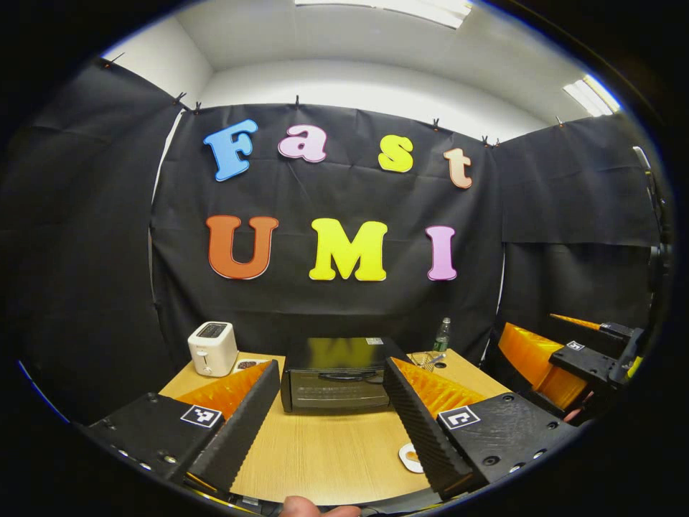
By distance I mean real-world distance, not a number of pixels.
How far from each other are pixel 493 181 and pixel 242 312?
143.8 cm

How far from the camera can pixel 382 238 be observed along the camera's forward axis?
3.132 ft

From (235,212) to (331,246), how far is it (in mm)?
433

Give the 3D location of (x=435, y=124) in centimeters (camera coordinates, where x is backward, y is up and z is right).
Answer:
(-97.0, 82.2, 49.3)

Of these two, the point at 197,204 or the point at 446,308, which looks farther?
the point at 446,308

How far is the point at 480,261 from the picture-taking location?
1.003m

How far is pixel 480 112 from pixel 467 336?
157.5 cm

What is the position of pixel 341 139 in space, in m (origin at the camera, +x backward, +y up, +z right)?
(-0.934, 0.626, -0.012)

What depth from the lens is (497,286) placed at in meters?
1.006

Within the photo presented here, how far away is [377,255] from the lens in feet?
3.125

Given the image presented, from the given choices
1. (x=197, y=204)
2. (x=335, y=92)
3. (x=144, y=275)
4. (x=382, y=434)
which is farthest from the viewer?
(x=335, y=92)

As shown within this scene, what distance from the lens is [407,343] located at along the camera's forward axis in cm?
95.4

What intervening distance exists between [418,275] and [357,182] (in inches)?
20.92

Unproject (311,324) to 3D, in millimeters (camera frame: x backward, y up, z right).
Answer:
(-898, -309, -136)

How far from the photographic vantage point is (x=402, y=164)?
3.183 ft

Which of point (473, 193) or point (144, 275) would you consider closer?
point (144, 275)

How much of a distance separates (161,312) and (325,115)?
1.280 metres

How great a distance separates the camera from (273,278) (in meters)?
0.883

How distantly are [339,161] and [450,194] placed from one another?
0.552 metres

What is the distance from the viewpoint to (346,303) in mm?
930

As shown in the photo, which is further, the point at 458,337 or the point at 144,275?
the point at 458,337

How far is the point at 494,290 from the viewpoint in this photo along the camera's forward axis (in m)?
1.007

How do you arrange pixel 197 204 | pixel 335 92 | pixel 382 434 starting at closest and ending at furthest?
pixel 382 434 → pixel 197 204 → pixel 335 92
